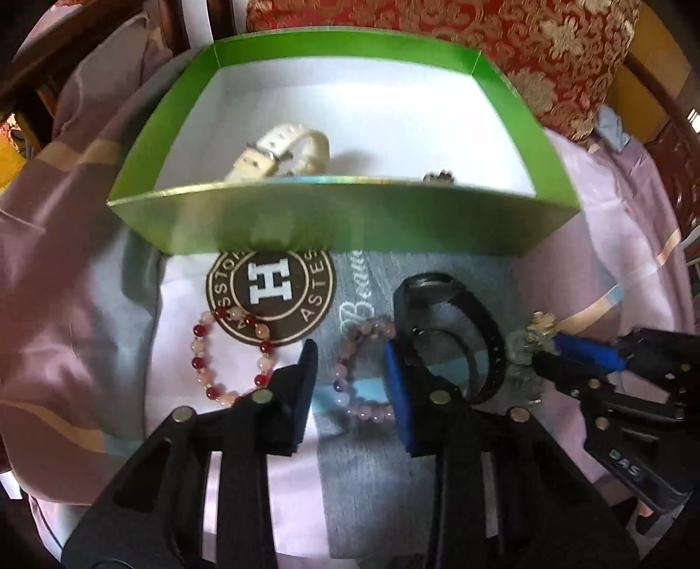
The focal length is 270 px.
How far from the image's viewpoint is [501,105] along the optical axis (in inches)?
6.95

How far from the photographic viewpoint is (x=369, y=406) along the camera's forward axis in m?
0.138

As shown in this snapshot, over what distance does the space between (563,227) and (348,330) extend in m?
0.215

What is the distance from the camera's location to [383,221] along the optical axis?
5.40 inches

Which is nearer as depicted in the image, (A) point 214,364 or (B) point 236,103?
(A) point 214,364

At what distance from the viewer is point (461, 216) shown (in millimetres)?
130

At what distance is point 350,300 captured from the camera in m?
0.162

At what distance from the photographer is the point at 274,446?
0.066 metres

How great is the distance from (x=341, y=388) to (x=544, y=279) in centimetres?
17.4

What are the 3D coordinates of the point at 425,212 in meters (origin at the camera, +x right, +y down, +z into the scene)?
(0.038, -0.033, 0.128)

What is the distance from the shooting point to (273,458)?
0.395ft

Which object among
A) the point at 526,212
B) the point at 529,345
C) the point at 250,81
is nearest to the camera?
the point at 526,212

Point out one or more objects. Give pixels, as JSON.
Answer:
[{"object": "pink bead bracelet", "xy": [345, 372]}]

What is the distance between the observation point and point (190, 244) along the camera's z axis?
15.1 cm

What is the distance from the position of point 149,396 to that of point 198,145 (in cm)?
20.1

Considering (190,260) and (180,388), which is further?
(190,260)

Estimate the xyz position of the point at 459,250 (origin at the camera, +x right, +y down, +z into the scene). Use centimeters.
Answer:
(7.5, -1.9, 17.3)

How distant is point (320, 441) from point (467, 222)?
0.145 metres
